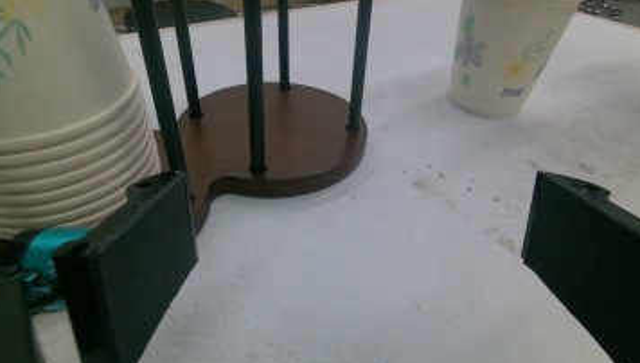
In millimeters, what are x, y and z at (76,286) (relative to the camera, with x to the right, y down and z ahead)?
(-39, 17, 62)

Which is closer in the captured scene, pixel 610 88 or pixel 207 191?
pixel 207 191

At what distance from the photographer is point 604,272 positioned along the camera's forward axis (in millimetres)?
72

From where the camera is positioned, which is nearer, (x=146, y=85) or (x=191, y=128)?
(x=191, y=128)

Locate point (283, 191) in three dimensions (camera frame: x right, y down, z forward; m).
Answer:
(-0.018, 0.005, 0.189)

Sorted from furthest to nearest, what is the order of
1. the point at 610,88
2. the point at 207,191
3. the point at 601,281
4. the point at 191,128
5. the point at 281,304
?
1. the point at 610,88
2. the point at 191,128
3. the point at 207,191
4. the point at 281,304
5. the point at 601,281

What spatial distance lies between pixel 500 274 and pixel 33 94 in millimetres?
180

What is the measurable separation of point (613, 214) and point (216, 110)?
0.672 ft

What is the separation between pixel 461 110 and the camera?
11.02 inches

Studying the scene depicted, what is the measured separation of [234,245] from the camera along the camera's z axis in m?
0.165

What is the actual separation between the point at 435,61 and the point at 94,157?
0.301 meters

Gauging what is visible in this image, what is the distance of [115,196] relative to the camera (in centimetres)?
15.1

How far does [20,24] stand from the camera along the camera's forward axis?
10.9cm

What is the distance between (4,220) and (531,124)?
11.61 inches

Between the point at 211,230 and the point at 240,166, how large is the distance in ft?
0.120

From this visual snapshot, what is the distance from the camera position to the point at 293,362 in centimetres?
12.7

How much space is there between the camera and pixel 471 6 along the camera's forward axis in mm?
239

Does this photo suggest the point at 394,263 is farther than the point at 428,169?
No

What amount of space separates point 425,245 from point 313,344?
69 millimetres

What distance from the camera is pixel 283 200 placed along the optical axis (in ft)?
0.622

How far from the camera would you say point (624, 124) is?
0.917 ft

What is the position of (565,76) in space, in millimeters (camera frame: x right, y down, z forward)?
(222, -95, 349)

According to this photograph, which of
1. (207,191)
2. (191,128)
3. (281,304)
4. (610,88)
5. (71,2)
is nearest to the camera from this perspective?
(71,2)
